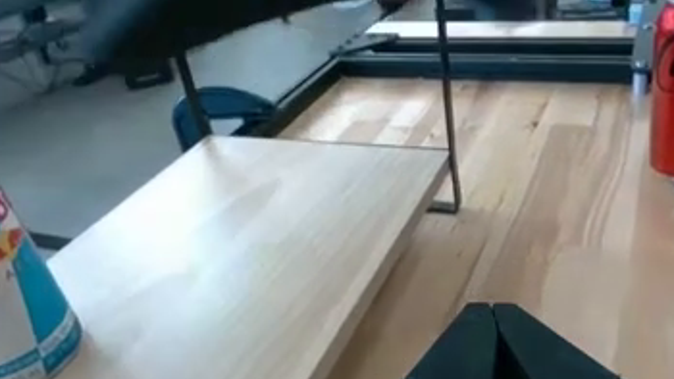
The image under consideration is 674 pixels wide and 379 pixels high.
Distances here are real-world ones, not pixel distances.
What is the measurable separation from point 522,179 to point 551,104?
0.131 m

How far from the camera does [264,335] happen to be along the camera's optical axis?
0.291 metres

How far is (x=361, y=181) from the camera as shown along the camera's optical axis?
396mm

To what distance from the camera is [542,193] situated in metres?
0.426

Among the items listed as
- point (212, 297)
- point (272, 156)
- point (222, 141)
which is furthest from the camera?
point (222, 141)

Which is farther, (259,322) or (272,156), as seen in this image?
(272,156)

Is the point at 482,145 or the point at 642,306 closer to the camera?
the point at 642,306

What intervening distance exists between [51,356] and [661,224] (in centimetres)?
34.2

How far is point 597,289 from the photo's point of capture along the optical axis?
331 millimetres

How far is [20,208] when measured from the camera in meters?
2.602

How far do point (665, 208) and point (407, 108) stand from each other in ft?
0.889

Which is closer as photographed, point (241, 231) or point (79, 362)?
point (79, 362)

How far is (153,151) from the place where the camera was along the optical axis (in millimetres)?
2868

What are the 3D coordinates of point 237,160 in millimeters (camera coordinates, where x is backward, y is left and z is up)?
(-452, 66, 19)

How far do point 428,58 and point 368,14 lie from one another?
11.226 ft

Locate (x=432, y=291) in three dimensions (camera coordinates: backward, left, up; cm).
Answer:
(-36.0, -5.6, -6.0)

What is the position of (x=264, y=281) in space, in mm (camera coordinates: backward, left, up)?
(-326, 35, -48)

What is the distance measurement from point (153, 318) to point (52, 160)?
2898mm

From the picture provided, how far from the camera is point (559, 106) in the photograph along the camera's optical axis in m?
0.536

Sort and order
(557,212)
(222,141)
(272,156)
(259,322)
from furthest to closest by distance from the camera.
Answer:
(222,141) → (272,156) → (557,212) → (259,322)

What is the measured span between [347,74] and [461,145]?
0.220m

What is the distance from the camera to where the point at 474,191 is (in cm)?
44.6

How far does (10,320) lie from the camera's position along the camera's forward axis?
27.9 centimetres
